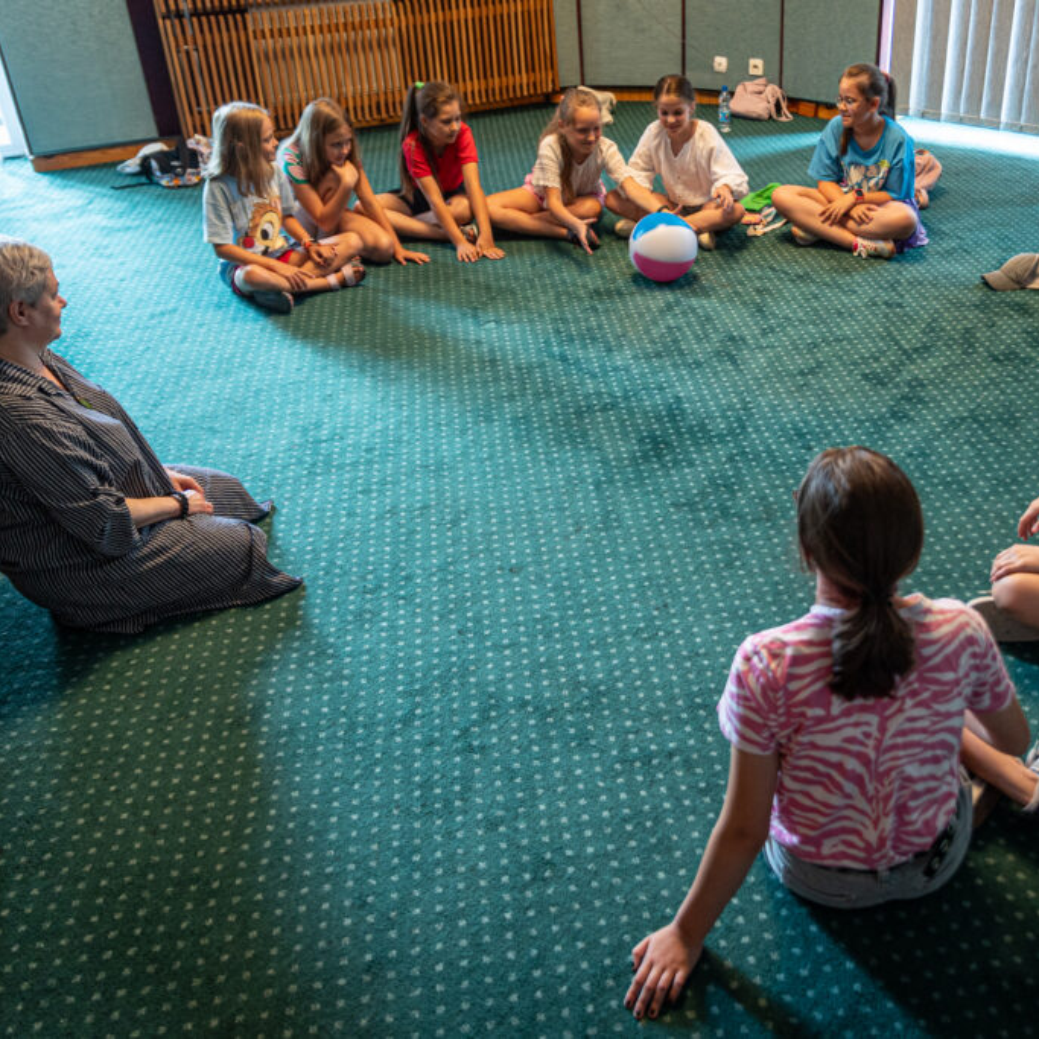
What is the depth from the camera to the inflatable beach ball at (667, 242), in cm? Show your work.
Opposite edges: (664, 211), (664, 283)
Physical size across the view ≈ 26.5 cm
Size in the image = 283 − 211 = 72 px
Focal length ≈ 1100 px
Depth = focal length × physical size / size in the image = 1100 × 26.5 / 72 = 404.9 cm
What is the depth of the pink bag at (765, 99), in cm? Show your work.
Opposite edges: (729, 102), (787, 102)
Physical size across the view ≈ 32.4 cm
Size in the image = 787 − 729 = 58 px
Depth = focal length × physical size / size in the image = 1100 × 32.4 / 58 = 614.5 cm
